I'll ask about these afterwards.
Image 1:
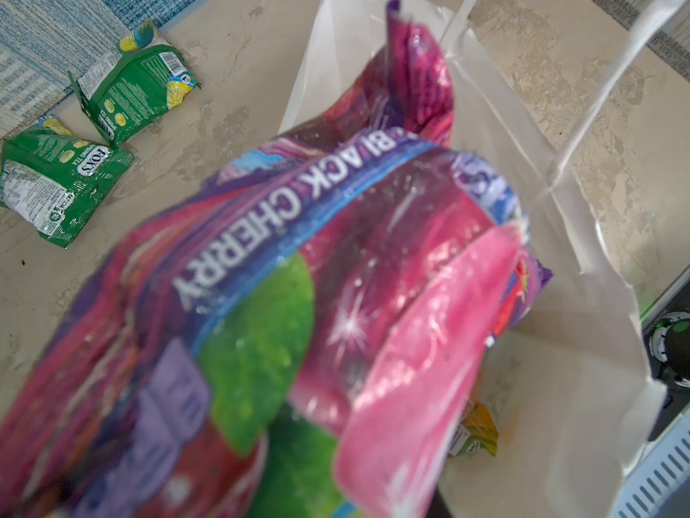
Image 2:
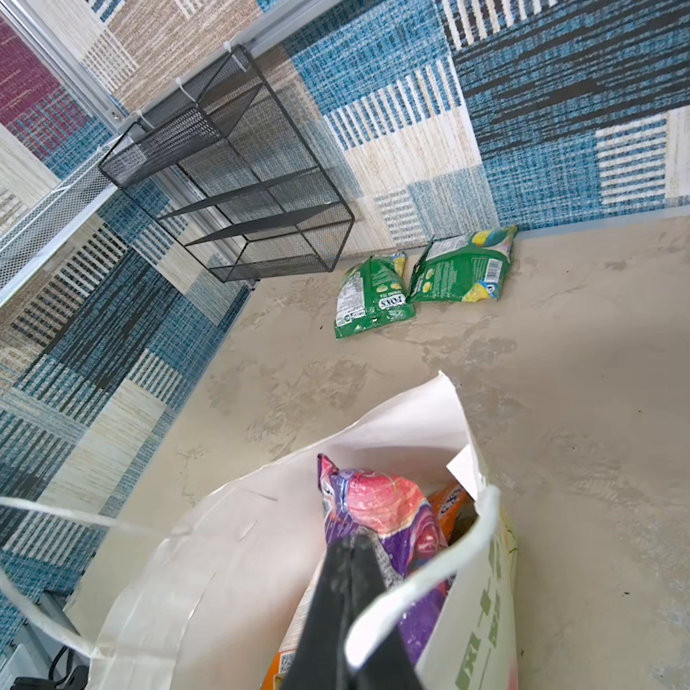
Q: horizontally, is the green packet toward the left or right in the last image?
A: right
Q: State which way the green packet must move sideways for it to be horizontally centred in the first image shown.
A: right
